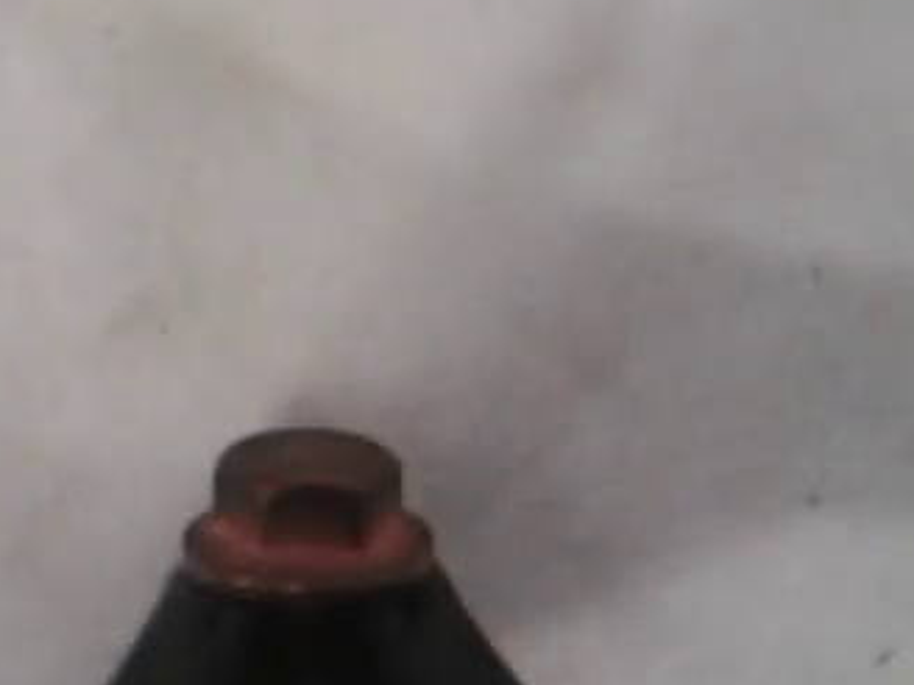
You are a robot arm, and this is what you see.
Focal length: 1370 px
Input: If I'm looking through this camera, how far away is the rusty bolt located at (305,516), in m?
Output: 0.108
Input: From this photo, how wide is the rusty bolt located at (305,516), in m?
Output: 0.017
